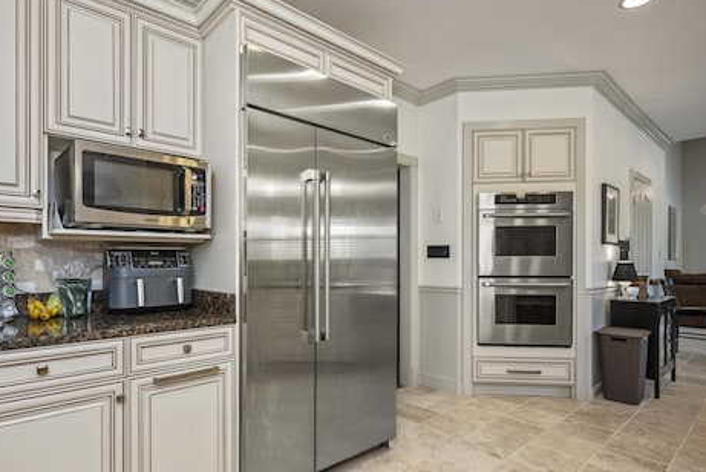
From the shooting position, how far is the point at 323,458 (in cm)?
214

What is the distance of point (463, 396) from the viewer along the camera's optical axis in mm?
3666

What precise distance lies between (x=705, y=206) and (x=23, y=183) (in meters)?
11.2

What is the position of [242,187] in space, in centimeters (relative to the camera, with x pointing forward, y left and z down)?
(191, 50, -21)

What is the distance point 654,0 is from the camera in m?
2.95

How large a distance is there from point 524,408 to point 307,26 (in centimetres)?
312

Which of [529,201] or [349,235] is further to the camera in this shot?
[529,201]

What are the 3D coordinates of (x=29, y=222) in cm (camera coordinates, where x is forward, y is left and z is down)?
(173, 141, -6)

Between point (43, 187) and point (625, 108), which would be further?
point (625, 108)

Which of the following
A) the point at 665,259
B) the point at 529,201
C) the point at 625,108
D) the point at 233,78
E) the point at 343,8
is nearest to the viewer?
the point at 233,78

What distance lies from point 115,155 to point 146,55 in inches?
21.9

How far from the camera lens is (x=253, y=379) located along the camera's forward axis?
6.16 feet

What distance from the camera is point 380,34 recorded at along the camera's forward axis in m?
3.12

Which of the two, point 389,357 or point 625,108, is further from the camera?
point 625,108

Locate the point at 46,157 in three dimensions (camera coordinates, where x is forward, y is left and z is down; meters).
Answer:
(1.69, 1.29, -0.33)

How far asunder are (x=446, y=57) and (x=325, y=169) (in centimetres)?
184

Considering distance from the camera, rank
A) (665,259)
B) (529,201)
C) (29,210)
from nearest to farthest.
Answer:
(29,210)
(529,201)
(665,259)

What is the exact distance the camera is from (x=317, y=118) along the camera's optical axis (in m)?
2.20

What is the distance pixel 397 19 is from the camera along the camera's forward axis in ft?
9.63

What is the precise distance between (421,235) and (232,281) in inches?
96.8

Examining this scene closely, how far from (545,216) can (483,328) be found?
3.51ft

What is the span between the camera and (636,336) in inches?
142

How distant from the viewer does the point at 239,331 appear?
1.88 m
